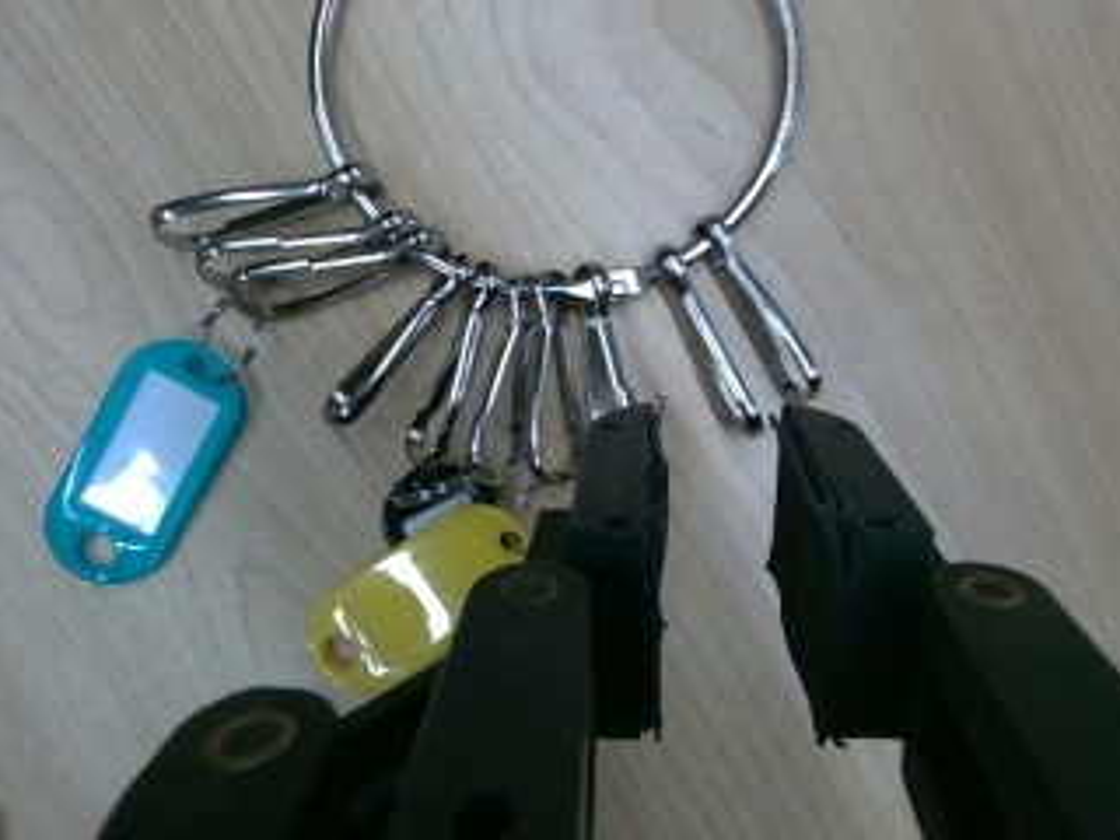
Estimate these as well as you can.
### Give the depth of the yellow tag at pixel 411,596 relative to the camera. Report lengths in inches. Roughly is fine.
5 inches

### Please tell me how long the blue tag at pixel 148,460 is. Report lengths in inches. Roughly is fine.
2 inches

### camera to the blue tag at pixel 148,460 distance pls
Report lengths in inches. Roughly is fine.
5 inches

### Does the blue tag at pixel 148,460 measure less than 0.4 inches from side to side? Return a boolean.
false

